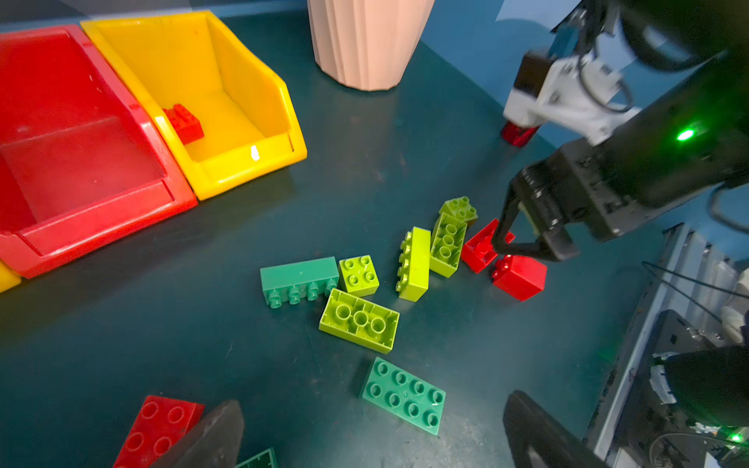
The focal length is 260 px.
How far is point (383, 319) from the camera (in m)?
0.229
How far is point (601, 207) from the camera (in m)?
0.169
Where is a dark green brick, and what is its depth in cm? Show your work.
Position in the image: (409, 389)
Opposite edges: (367, 375), (442, 414)
Size in the image = sqrt((442 - 367)**2 + (414 - 375)**2) = 85 px
Actual size ~ 6.4 cm
Depth = focal length * actual size / size in the image = 260 * 6.4 / 85 = 19.6 cm
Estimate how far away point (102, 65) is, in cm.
20.8
